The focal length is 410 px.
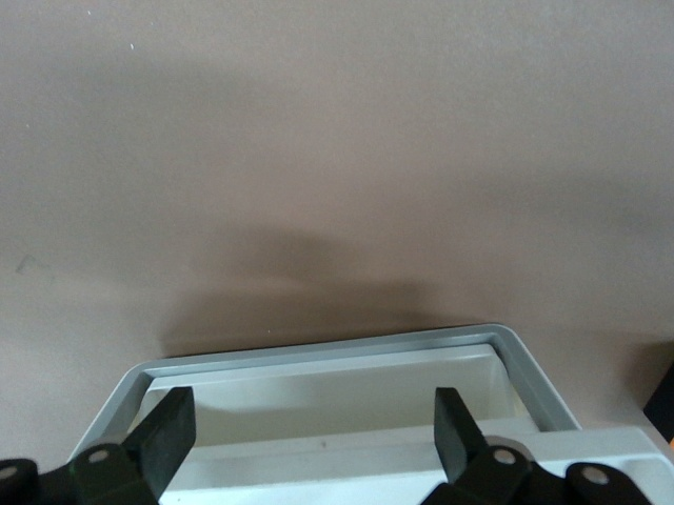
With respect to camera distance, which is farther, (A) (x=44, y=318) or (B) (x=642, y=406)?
(B) (x=642, y=406)

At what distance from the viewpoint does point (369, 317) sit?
11.78 inches

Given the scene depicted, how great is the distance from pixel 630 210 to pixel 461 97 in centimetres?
13.5

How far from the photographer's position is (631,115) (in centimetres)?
23.5

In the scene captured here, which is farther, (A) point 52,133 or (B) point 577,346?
(B) point 577,346

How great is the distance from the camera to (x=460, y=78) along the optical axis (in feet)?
0.750

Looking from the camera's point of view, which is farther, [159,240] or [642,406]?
[642,406]

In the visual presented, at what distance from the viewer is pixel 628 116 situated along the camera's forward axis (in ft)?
0.772

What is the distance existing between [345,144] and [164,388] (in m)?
0.213

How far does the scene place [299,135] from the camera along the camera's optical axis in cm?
24.4

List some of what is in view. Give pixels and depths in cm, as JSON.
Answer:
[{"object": "pale grey drawer", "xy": [338, 352], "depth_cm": 29.5}]

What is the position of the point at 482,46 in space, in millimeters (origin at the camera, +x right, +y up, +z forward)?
(78, 115, 221)

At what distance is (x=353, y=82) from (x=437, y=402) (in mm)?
176

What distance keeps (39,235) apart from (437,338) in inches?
11.18

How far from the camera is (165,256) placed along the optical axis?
28.0 cm

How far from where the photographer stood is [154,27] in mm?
220

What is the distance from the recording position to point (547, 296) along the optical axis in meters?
0.288

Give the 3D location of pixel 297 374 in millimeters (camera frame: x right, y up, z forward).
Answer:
(-30, -83, 289)
